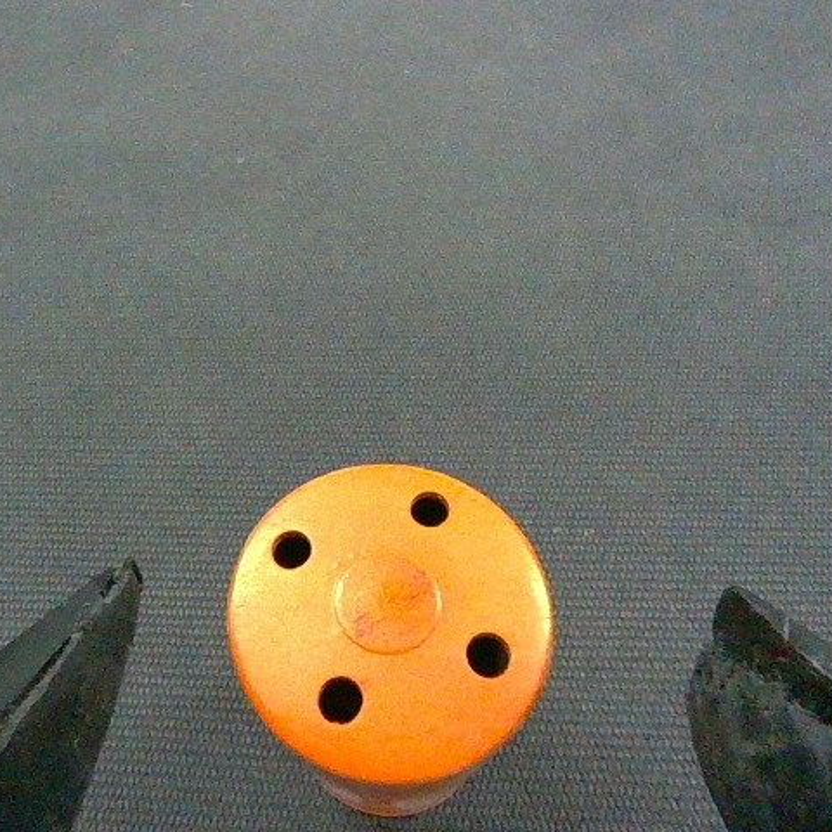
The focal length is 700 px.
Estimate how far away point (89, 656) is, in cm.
8.5
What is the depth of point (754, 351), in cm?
22.0
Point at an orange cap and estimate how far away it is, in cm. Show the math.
Position in the image: (390, 633)
Opposite edges: (275, 505), (503, 741)
Apparent size = √((503 - 275)² + (741 - 505)²) = 328 px
Real size ≈ 4.4 cm
Depth = focal length · real size / apparent size = 700 · 4.4 / 328 = 9.4 cm
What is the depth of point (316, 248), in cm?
25.7
